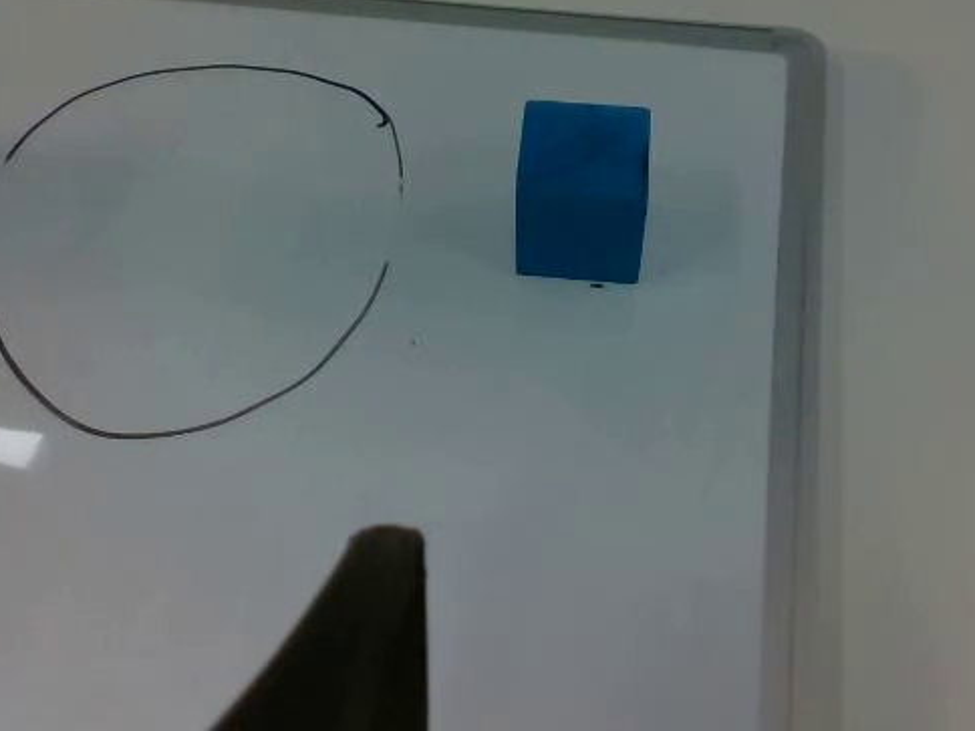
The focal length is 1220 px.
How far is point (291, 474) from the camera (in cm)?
42.9
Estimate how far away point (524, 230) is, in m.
0.46
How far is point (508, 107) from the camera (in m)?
0.55
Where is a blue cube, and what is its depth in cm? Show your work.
Location: (583, 188)
Opposite edges: (576, 279), (587, 102)
Apparent size = sqrt((587 - 576)**2 + (279 - 102)**2) = 177 px
Actual size ~ 6.8 cm
Distance from the camera = focal length * actual size / apparent size = 1220 * 6.8 / 177 = 46.9 cm
